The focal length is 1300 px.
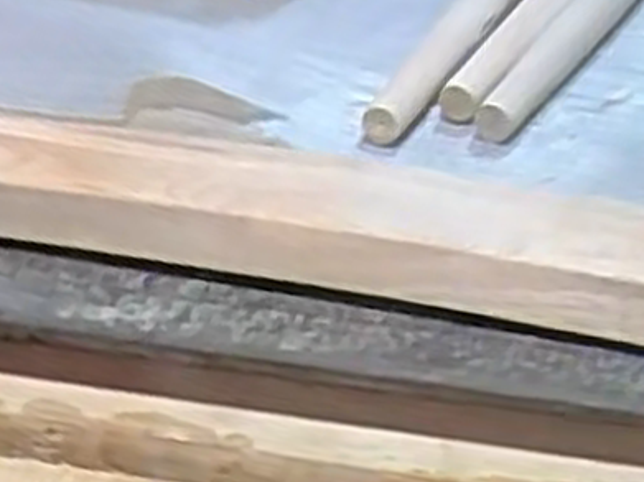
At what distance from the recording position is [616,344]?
13.45 inches

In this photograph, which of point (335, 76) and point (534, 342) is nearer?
point (534, 342)

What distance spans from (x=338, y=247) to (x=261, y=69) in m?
0.300

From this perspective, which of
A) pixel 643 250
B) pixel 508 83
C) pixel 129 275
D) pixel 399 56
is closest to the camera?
pixel 643 250

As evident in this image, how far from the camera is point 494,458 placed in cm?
34.9

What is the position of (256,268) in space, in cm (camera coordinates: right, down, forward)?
(-1.9, 0.8, 36.8)

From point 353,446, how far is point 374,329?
0.107ft

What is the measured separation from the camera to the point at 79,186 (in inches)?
15.11

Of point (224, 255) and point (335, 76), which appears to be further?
point (335, 76)

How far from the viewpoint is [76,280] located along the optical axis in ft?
1.263

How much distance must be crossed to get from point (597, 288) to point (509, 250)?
0.081 ft

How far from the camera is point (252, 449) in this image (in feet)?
1.190

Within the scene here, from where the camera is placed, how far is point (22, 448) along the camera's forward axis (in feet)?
1.233

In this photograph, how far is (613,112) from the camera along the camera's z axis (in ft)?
1.948

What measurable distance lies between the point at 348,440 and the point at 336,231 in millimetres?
58

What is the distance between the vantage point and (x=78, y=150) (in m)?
0.401

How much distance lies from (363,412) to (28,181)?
0.396ft

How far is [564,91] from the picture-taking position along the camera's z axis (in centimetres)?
60.7

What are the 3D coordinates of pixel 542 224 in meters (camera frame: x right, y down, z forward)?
(0.060, -0.004, 0.353)

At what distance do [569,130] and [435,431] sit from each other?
262 mm

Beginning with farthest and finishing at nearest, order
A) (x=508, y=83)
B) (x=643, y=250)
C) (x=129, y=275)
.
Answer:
(x=508, y=83), (x=129, y=275), (x=643, y=250)

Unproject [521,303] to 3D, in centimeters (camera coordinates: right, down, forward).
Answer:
(5.3, 1.7, 34.6)

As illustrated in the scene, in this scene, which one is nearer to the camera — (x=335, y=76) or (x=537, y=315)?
(x=537, y=315)
